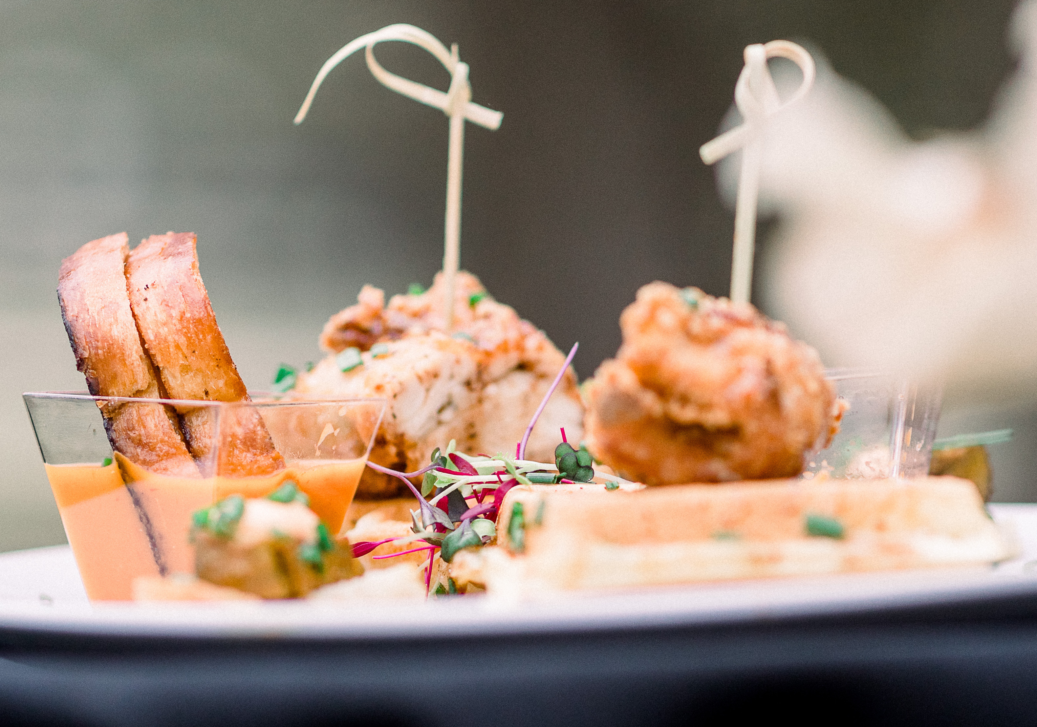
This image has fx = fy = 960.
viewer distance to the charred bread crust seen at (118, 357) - 0.159 m
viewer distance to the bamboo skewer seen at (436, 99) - 0.208 m
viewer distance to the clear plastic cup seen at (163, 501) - 0.151 m
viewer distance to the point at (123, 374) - 0.160 m
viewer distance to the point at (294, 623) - 0.106 m
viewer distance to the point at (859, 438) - 0.171 m
